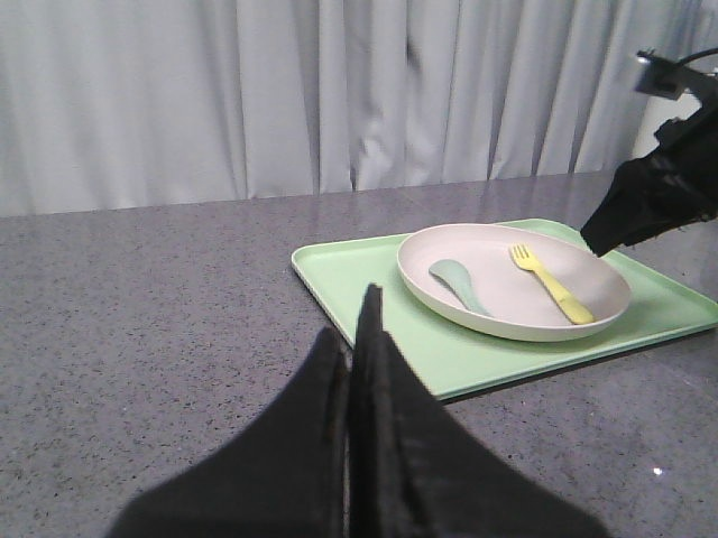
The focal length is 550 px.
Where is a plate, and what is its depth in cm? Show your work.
Position in the image: (524, 313)
Endpoints: (398, 260), (628, 306)
Size in pixels = √((628 - 398)² + (306 - 260)²) = 235 px
True size ≈ 21.4 cm
Distance from the camera = focal length · true size / size in pixels = 550 · 21.4 / 235 = 50.1 cm
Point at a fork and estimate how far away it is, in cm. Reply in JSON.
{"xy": [577, 313], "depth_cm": 51.2}
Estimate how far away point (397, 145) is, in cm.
84.9
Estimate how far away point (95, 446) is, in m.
0.35
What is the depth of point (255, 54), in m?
0.70
